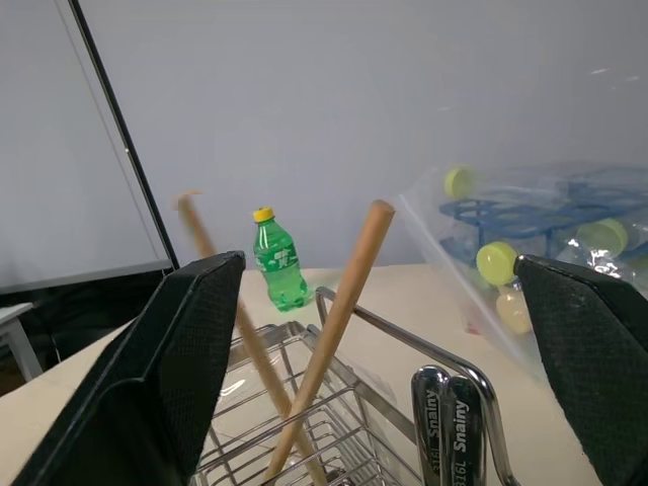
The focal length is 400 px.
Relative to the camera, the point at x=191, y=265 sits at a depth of 8.6 cm.
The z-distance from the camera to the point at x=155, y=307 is 6.8 cm.
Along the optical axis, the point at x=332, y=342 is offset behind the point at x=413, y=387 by 4.0 cm.
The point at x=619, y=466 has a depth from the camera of 6.6 cm.
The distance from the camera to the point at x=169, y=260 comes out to 116.6 cm.
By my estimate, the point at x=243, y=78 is 82.9 cm from the camera.
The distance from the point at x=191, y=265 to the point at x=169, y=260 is 115.8 cm.
